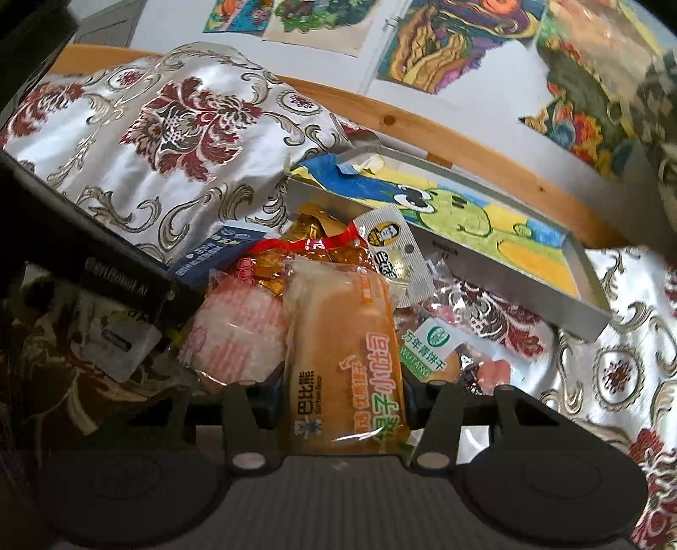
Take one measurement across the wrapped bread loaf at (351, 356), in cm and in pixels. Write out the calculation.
Real span ≈ 4.3 cm
Endpoints: (287, 356), (399, 356)
Span in pixels = 399 − 287 = 112 px
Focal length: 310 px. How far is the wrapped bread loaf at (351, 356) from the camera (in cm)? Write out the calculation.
Distance = focal length × real span ÷ span in pixels = 310 × 4.3 ÷ 112 = 11.9 cm
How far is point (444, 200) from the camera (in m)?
0.416
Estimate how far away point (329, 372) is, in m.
0.110
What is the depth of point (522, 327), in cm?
24.0
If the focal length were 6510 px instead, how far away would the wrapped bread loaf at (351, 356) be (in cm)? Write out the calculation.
Distance = focal length × real span ÷ span in pixels = 6510 × 4.3 ÷ 112 = 249.9 cm
